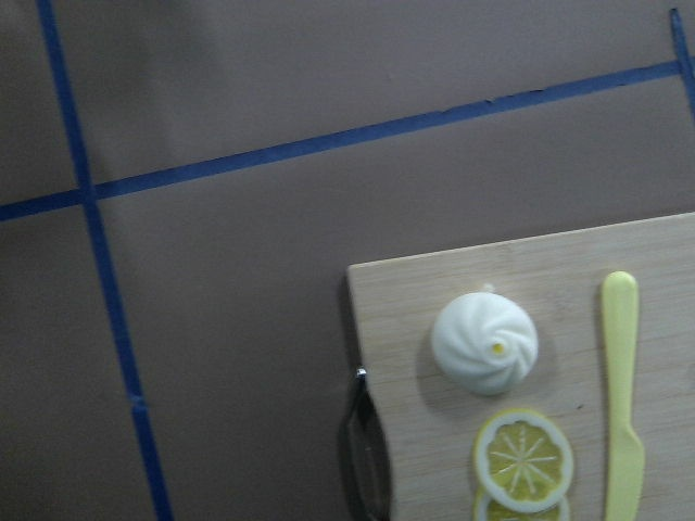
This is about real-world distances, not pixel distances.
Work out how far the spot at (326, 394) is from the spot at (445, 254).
4.6 inches
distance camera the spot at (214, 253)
12.8 inches
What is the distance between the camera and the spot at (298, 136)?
13.0 inches
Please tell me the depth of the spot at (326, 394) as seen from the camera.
12.6 inches
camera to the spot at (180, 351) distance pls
12.7 inches
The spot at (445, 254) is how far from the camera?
12.4 inches
